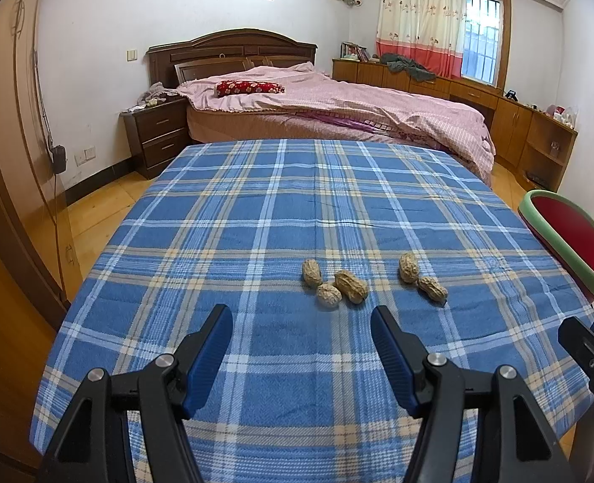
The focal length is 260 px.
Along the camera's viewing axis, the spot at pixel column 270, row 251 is 0.231 m out.
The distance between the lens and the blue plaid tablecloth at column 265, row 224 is 0.262 m.
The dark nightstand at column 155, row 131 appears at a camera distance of 1.466 m.
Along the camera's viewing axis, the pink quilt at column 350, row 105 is 1.010 m out.
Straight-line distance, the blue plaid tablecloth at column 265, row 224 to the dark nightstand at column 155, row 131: 1.692 m.
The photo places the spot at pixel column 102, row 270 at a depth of 0.204 m.
